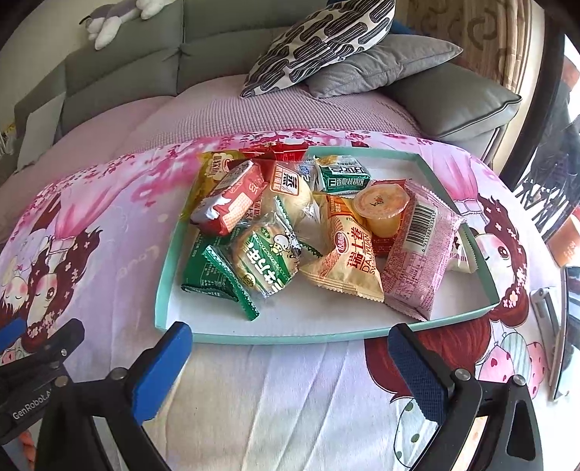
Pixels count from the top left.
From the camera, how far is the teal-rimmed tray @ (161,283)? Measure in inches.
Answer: Roughly 6.6 in.
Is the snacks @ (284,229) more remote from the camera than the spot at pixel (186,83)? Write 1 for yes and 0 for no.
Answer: 0
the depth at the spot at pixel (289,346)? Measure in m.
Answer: Looks like 0.164 m.
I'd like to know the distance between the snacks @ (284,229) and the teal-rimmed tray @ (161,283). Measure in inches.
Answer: ~4.3 in
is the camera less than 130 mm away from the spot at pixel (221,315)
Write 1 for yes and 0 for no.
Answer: 0
